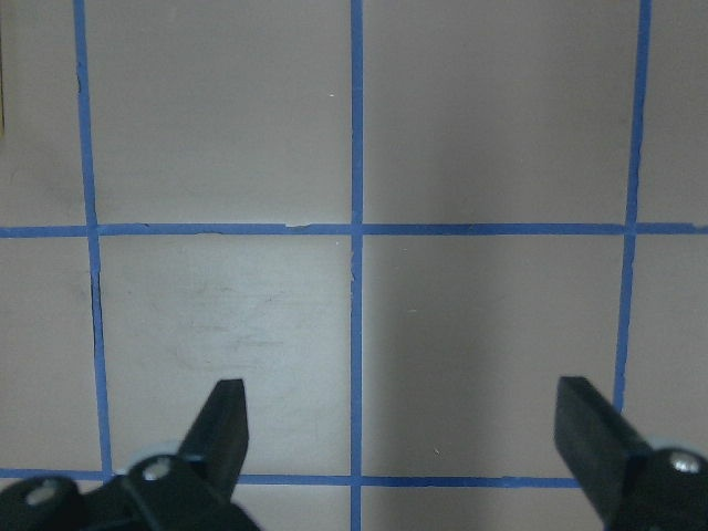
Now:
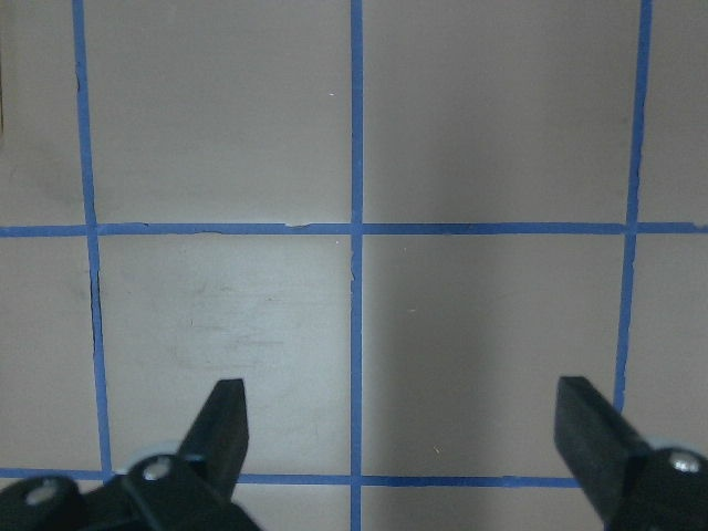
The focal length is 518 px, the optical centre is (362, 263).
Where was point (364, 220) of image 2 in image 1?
[364, 221]
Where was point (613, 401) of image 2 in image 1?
[612, 401]
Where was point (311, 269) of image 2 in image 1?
[311, 269]
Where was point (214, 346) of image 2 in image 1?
[214, 347]
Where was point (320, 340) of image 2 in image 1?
[320, 340]
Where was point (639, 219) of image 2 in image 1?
[639, 220]
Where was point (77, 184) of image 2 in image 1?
[78, 184]
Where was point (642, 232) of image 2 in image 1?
[641, 233]
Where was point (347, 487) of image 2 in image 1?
[348, 487]
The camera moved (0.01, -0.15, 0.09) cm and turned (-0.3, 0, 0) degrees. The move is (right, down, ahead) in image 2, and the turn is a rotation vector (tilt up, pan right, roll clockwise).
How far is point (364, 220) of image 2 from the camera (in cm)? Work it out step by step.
Same point in image 1: (364, 221)
Lens distortion: small
Without the rotation = (364, 221) rotated by (0.3, 0, 0) degrees = (364, 218)
Parallax in y = 218 − 220 = -2 px, too small to triangulate
Estimated depth ≈ 45.3 cm
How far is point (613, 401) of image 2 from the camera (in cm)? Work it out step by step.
Same point in image 1: (612, 401)
Lens distortion: small
Without the rotation = (612, 401) rotated by (0.3, 0, 0) degrees = (612, 398)
Parallax in y = 398 − 401 = -3 px, too small to triangulate
Estimated depth ≈ 46.9 cm
